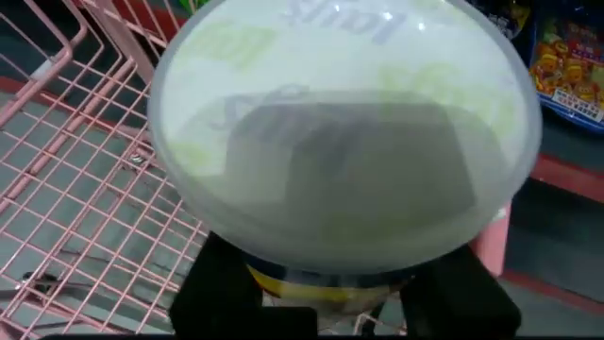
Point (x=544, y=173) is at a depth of 44.6 centimeters.
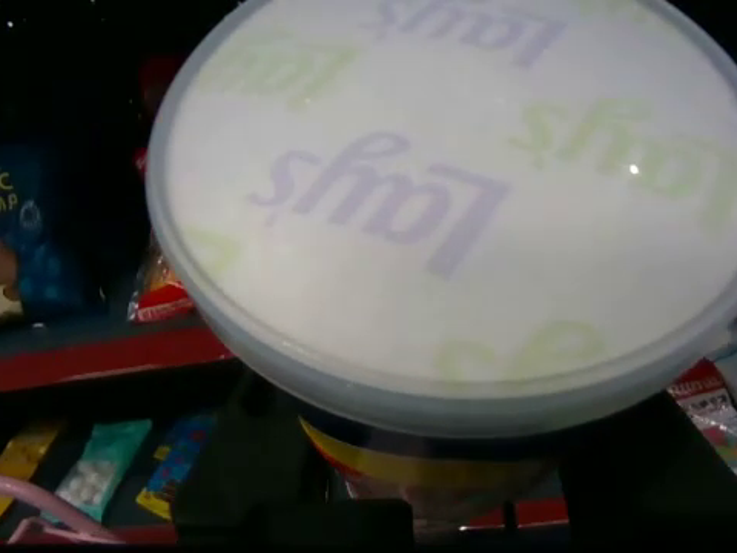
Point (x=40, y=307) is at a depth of 63.2 centimeters.
